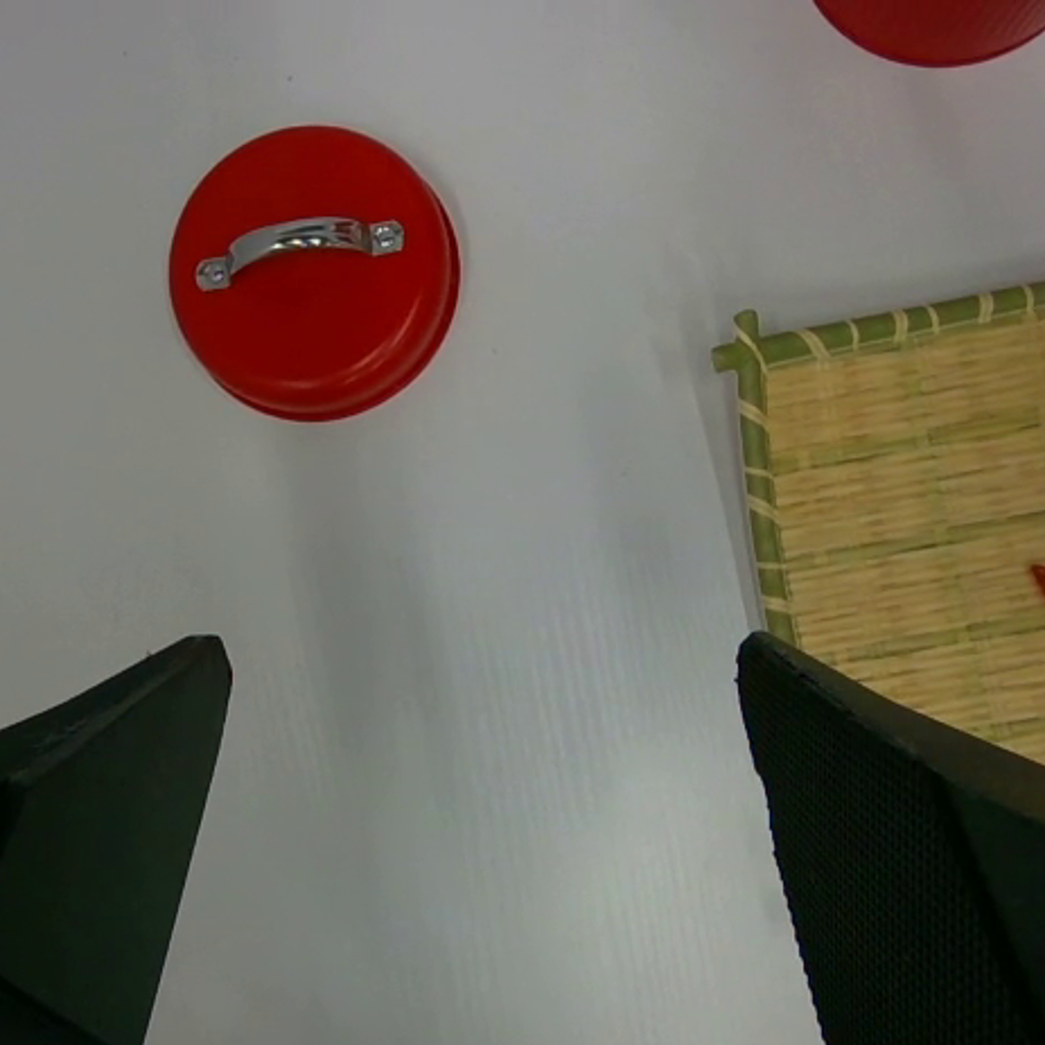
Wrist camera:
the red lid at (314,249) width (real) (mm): 105
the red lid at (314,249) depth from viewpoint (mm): 314
